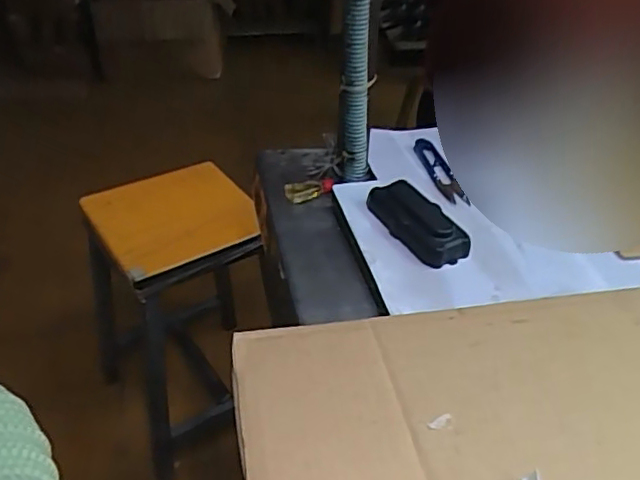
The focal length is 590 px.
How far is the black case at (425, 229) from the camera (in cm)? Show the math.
Edges: (375, 187), (458, 260)
Physical size ≈ 10.5 cm
Size in the image = √((458 − 375)² + (260 − 187)²) = 111 px
Depth = focal length × physical size / size in the image = 590 × 10.5 / 111 = 55.8 cm
